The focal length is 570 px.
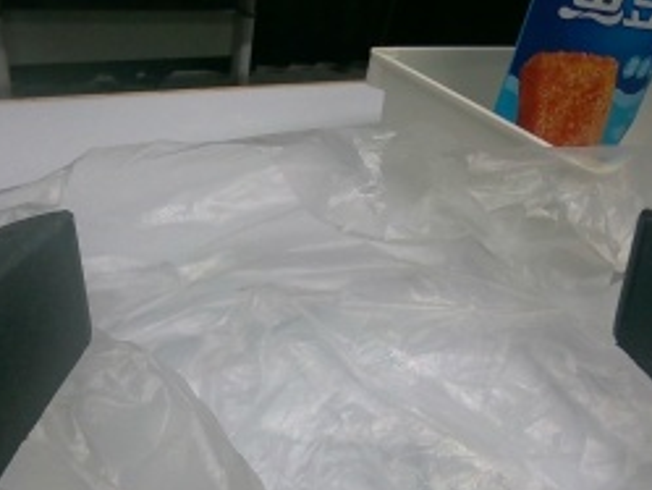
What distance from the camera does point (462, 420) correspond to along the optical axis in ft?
0.781

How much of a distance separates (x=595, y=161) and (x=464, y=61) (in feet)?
0.705

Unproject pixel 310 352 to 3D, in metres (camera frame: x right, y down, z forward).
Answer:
(-0.007, 0.048, 0.254)

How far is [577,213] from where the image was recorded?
0.260 meters

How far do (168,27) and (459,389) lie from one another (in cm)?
176.1

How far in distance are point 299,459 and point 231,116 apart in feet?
1.061

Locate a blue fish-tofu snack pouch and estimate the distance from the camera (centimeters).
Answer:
(608, 19), 36.9 centimeters

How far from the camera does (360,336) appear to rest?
0.879 feet

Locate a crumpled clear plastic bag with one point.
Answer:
(323, 271)

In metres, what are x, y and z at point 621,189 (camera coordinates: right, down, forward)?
(0.141, -0.026, 0.274)

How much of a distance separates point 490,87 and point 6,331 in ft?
1.588

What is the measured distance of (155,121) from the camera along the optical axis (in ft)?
1.414

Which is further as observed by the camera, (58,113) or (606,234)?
(58,113)

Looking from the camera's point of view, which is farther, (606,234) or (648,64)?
(648,64)

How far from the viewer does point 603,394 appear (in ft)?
0.873

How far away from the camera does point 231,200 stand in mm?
242

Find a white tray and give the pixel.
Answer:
(415, 69)

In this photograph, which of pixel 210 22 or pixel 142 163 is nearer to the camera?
pixel 142 163

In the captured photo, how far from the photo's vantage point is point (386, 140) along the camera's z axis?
0.277m

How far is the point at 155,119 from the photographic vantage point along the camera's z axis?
434 millimetres
